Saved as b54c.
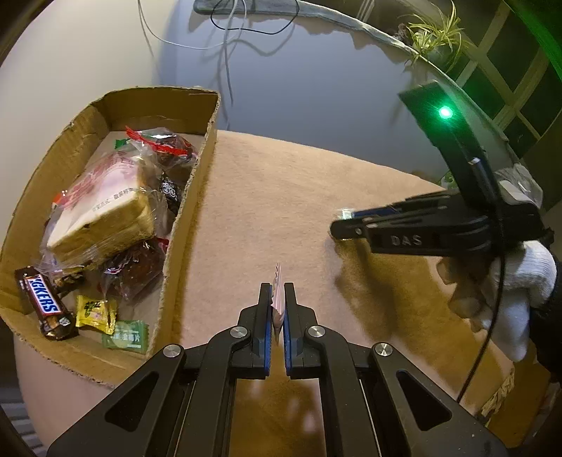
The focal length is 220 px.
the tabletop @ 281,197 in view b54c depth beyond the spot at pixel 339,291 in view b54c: 30 mm
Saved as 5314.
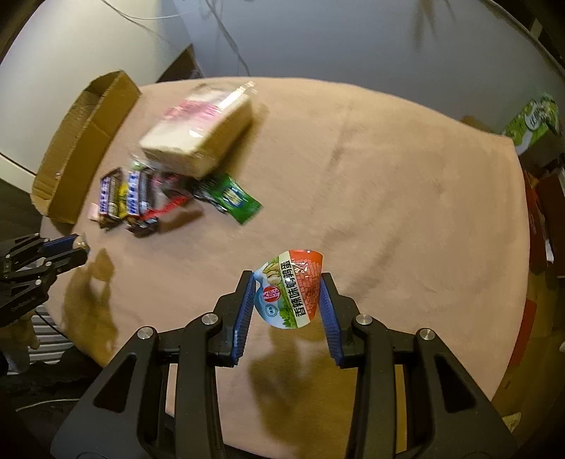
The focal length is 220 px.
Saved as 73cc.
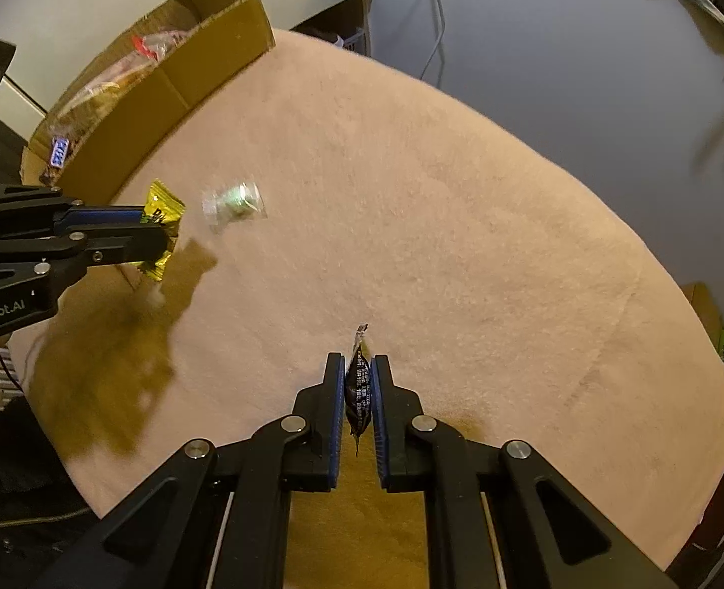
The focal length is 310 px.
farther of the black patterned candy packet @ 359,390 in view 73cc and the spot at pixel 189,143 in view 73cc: The spot at pixel 189,143 in view 73cc
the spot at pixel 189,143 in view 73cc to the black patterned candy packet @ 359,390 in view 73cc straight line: 208 mm
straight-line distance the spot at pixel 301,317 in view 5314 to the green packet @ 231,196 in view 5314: 124 mm
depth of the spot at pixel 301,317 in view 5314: 107 mm
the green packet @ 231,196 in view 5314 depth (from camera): 189 mm
